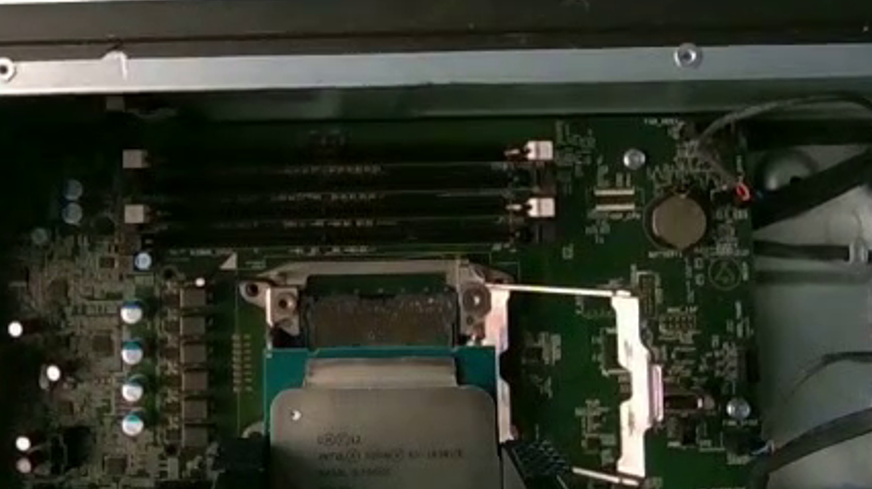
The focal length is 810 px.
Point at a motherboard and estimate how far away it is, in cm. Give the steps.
Location: (175, 252)
Edge pixels: (3, 338), (752, 338)
Span in pixels = 752 - 3 = 749 px
Actual span ≈ 28.5 cm
Depth = focal length × actual span / span in pixels = 810 × 28.5 / 749 = 30.8 cm
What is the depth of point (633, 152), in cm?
30.8
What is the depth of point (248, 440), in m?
0.151
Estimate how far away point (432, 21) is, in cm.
16.3
